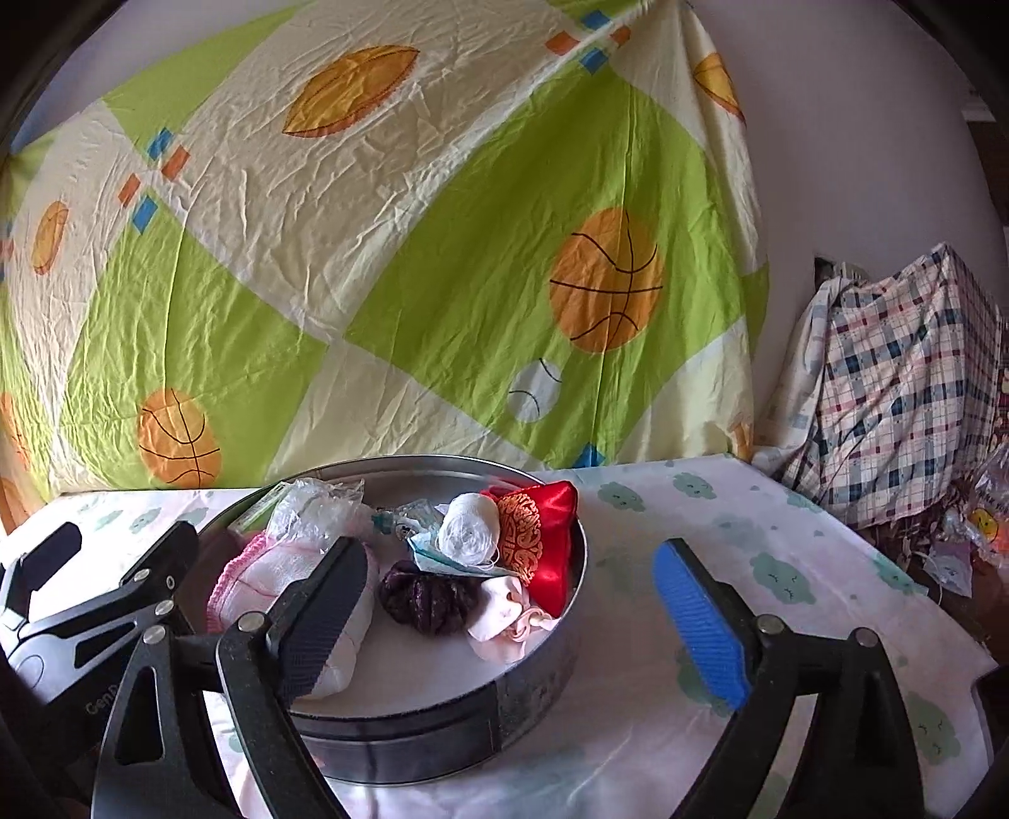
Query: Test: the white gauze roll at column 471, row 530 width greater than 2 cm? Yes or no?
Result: Yes.
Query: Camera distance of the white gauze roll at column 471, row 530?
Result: 21.0 cm.
